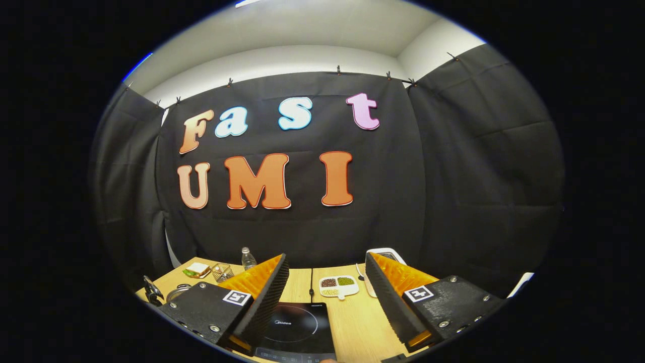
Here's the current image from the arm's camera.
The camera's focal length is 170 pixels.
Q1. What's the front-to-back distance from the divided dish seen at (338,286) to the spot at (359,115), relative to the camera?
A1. around 11.7 in

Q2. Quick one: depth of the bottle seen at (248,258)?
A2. around 20.9 in

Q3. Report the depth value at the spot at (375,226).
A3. around 31.7 in

